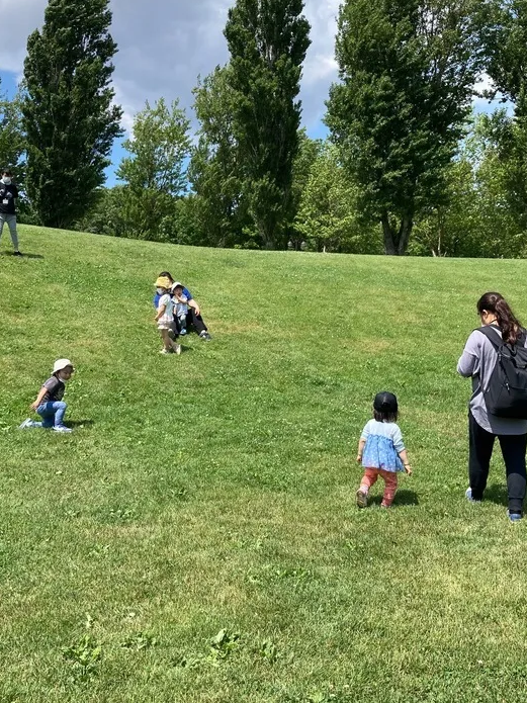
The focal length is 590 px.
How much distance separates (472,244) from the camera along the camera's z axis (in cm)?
6618

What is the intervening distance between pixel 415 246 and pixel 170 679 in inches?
2623

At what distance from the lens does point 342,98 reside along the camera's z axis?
4314cm

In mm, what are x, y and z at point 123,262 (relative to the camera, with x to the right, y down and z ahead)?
(-5673, -3611, 23463)

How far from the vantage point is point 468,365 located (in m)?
7.76

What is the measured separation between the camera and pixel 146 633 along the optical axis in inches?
188

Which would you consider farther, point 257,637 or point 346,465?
point 346,465

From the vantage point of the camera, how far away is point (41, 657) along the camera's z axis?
4.42 meters

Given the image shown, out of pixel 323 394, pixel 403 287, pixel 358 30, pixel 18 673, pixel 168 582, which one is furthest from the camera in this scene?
pixel 358 30

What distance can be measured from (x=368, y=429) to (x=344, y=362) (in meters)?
8.48

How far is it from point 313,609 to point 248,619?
0.62m

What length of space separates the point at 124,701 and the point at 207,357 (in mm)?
12108

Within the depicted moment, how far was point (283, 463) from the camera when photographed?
980 cm

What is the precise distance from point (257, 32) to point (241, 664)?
1864 inches

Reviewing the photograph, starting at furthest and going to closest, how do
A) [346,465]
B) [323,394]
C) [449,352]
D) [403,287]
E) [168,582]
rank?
[403,287], [449,352], [323,394], [346,465], [168,582]

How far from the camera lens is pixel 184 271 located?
23.5m

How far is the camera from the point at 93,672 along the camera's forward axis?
4.31 m

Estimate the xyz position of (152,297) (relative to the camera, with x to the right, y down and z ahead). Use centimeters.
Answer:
(-387, -186, 2012)

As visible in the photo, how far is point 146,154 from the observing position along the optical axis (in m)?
54.8

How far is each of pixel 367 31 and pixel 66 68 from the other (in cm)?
2198

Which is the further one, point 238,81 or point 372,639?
point 238,81

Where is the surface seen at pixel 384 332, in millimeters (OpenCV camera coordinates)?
(3899, -620, 19195)
